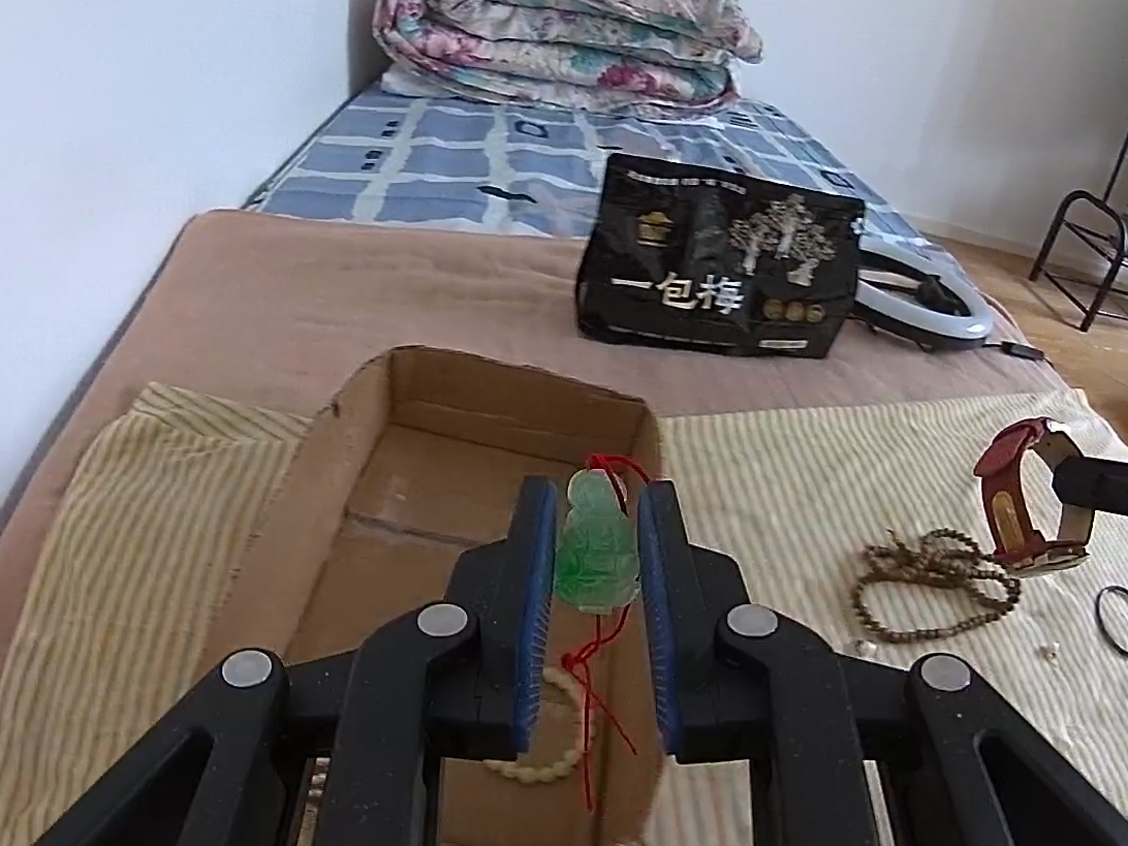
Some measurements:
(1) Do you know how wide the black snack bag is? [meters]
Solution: ~0.148m
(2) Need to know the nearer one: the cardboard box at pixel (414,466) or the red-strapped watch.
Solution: the red-strapped watch
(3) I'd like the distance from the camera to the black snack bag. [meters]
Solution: ~0.510m
